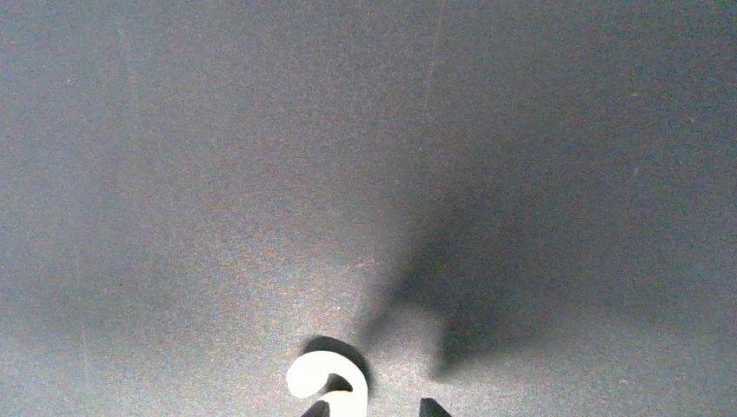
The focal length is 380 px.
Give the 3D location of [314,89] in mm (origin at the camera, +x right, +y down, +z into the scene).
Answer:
(-15, -35, 111)

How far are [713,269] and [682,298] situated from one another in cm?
1.0

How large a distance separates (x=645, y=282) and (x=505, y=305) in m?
0.036

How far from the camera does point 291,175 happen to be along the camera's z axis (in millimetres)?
118

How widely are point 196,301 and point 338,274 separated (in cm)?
5.5

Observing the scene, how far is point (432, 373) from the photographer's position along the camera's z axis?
0.117m

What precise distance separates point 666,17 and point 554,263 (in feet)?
0.214

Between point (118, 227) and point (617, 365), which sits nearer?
point (617, 365)

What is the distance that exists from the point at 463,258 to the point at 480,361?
0.033 m

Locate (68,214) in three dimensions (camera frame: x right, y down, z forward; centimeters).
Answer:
(-11.3, 0.2, 14.2)

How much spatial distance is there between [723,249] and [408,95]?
8.9cm

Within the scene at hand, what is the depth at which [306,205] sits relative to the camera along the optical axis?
118mm

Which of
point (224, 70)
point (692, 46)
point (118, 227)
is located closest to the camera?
point (692, 46)

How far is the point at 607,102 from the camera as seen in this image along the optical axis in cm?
9.4

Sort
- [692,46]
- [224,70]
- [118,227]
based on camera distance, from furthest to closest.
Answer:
1. [118,227]
2. [224,70]
3. [692,46]

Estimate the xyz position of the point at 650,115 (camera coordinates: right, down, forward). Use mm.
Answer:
(71, -23, 92)

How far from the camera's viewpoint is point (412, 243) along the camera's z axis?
112 mm

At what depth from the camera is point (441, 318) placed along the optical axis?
114mm

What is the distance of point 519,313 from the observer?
108 millimetres

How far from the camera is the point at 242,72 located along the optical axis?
0.380 ft

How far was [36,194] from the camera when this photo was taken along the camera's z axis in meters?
0.144

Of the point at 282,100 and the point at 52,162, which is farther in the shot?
the point at 52,162

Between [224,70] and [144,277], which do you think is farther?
[144,277]
